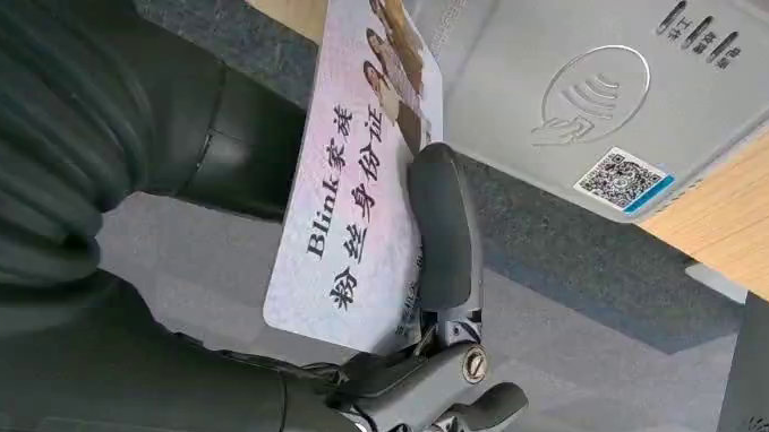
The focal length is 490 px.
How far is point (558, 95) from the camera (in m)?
0.143
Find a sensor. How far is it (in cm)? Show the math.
Location: (629, 102)
Edges: (544, 95), (646, 95)
Span in the image = 646 - 544 = 102 px
Physical span ≈ 2.8 cm
Distance from the camera = focal length * physical span / span in the image = 490 * 2.8 / 102 = 13.5 cm
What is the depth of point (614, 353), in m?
2.024
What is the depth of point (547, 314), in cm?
184.4
